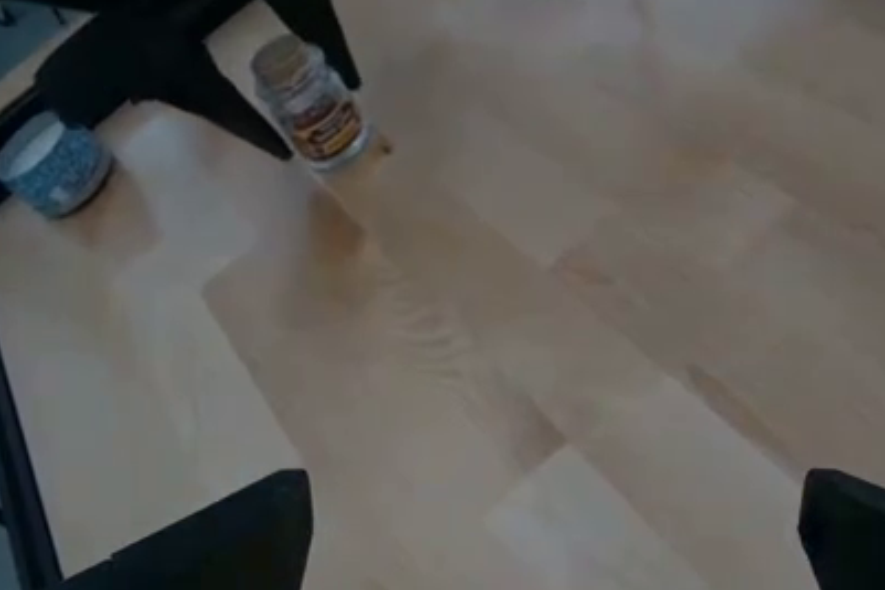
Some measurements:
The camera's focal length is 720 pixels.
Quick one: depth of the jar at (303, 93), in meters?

0.357 m

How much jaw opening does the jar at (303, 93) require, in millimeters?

37 mm

